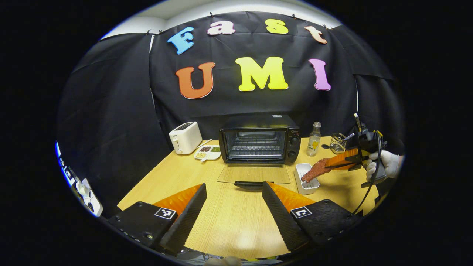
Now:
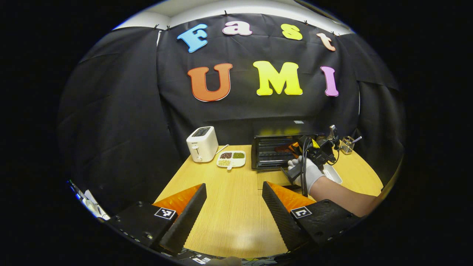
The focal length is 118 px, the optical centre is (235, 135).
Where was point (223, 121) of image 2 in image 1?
[208, 117]
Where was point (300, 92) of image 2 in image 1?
[285, 86]
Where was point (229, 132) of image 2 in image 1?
[213, 127]
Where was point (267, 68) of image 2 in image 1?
[249, 63]
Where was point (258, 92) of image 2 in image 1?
[240, 88]
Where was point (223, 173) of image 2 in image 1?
[198, 164]
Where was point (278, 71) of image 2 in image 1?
[261, 66]
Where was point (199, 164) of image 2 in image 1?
[180, 156]
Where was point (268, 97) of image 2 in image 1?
[251, 92]
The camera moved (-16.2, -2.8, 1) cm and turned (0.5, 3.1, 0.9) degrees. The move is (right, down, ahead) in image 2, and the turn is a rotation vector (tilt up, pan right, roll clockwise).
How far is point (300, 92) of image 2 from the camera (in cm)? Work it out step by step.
In image 1: (285, 86)
Lens distortion: too large to triangulate
Estimated depth ~ 70.3 cm
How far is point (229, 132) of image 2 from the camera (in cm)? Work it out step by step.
In image 1: (213, 127)
Lens distortion: small
With the camera's turn undone = (213, 127) rotated by (-0.5, -3.1, -0.9) degrees = (206, 128)
Shift in x = 206 - 229 = -23 px
Pixels from centre = 206 - 235 = -29 px
Depth = (focal length * move right - pixels from centre * move ahead) / shift = (118 * (-16.2) - (-29) * 1) / (-23) = (-1911.6 - (-29)) / (-23) = -1882.6 / (-23) = 81.9 cm
